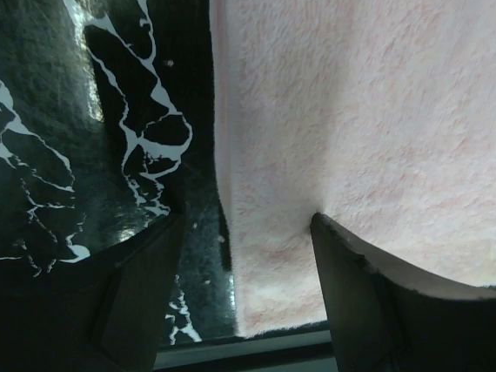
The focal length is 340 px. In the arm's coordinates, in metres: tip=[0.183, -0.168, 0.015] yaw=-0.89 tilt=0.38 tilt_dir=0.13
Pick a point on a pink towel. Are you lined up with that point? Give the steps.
Pink towel: at (371, 83)
Going straight down, the gripper lands at: (243, 224)
Offset right in the image ~ 0.043 m
Offset up in the image ~ 0.063 m
Image right, in the arm's axes = (cos(yaw), sin(yaw)) = (cos(-0.89), sin(-0.89)) = (0.629, -0.777)
Image up, in the arm's axes = (-sin(yaw), cos(yaw)) = (0.777, 0.629)
Move = offset right * image right + offset up * image up = 0.043 * (0.629, -0.777) + 0.063 * (0.777, 0.629) = (0.076, 0.006) m
New position = tip + move = (0.183, -0.168) + (0.076, 0.006) = (0.259, -0.162) m
Distance to move = sqrt(0.076**2 + 0.006**2) = 0.076 m
Lined up (within 0.02 m)? 0.076 >= 0.02, so no
